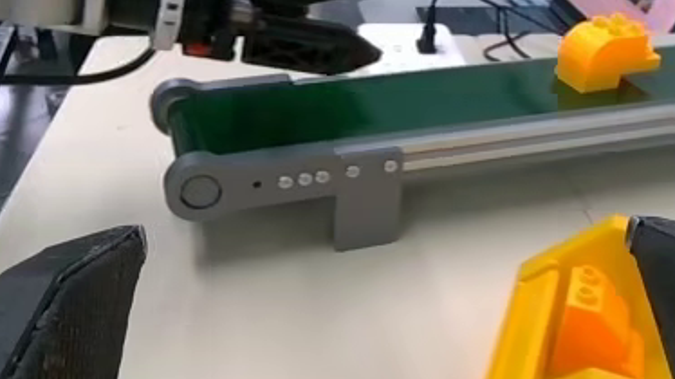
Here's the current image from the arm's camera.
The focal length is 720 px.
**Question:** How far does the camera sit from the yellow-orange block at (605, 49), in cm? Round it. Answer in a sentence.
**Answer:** The yellow-orange block at (605, 49) is at a depth of 47 cm.

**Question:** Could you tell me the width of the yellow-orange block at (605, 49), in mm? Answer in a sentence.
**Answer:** The yellow-orange block at (605, 49) measures 63 mm across.

